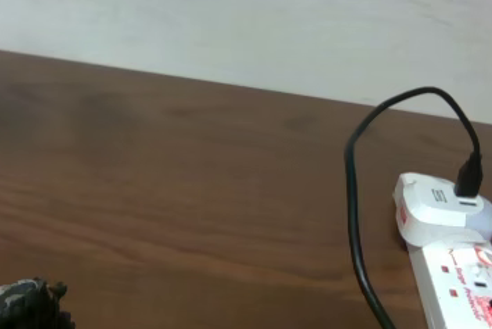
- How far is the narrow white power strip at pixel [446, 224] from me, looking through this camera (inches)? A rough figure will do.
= 13
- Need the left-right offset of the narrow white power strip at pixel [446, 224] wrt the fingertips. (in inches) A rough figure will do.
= 5 to the right
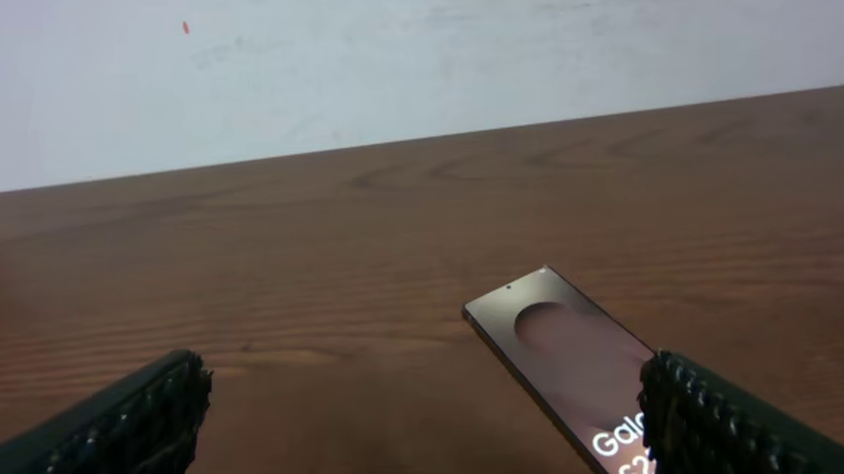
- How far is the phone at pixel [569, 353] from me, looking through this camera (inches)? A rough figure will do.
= 12
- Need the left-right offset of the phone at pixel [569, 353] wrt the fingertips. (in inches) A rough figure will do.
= 3 to the right
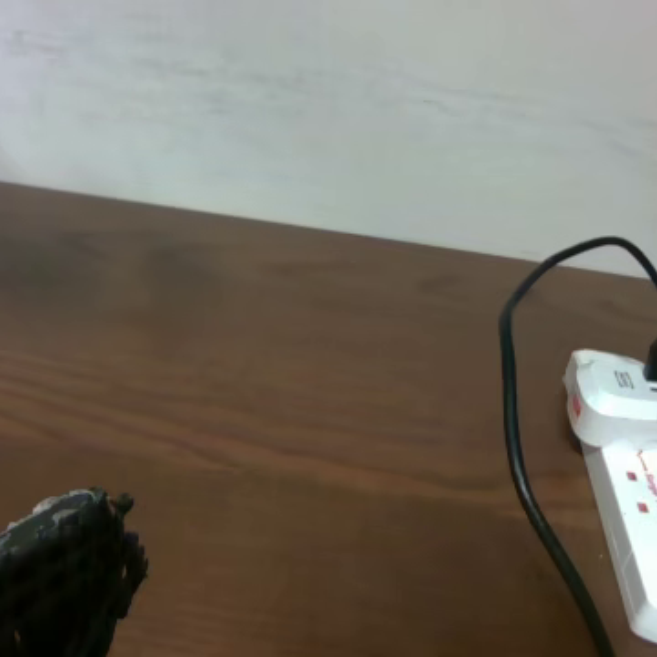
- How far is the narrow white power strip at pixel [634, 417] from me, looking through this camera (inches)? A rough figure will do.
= 13
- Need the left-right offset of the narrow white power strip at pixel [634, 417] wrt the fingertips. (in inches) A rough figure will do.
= 5 to the right
